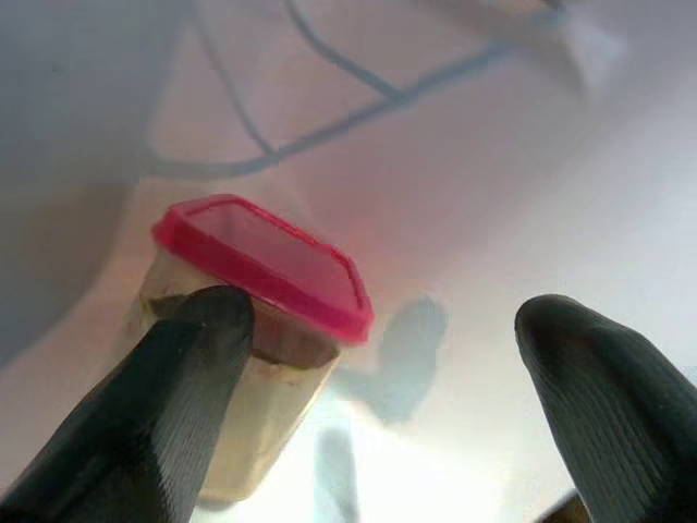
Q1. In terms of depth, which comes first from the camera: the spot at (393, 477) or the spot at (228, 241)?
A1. the spot at (228, 241)

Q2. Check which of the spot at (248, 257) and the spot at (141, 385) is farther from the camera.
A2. the spot at (248, 257)

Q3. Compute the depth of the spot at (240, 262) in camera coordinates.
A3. 4.4 inches

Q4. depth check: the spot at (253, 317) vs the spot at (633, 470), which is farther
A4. the spot at (253, 317)

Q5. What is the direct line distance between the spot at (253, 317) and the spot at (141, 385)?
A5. 1.4 inches

